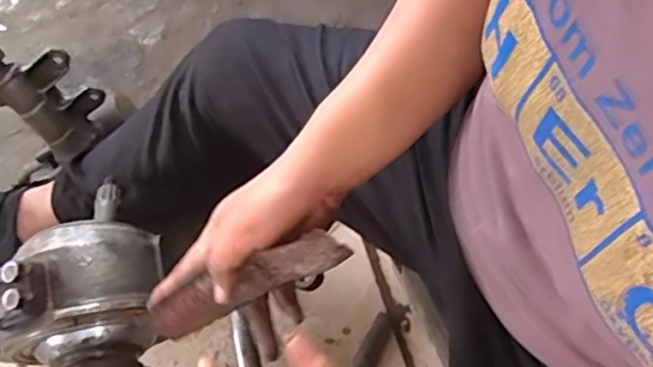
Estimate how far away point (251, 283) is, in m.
0.483
